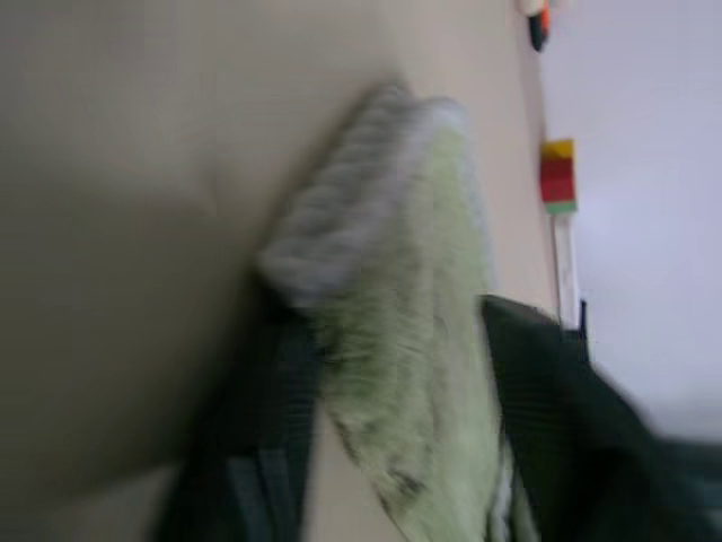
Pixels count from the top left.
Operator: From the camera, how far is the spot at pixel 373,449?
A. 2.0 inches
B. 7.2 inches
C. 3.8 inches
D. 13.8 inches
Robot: C
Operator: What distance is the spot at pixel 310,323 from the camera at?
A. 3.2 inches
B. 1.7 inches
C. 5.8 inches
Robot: A
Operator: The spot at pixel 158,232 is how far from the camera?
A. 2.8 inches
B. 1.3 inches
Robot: A
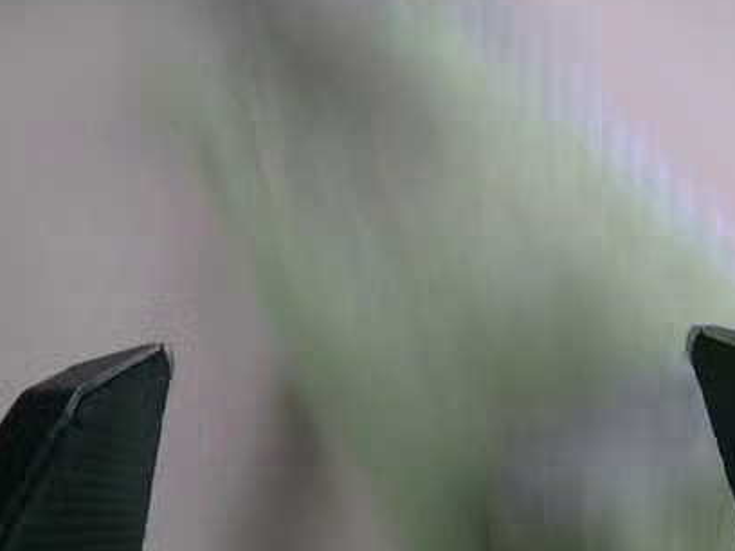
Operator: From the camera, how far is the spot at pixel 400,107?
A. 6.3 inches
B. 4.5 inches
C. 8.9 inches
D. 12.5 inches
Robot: C
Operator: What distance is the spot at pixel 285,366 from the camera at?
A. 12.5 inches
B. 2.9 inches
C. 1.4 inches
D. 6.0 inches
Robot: D
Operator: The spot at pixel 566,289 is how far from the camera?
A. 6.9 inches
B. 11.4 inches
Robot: A
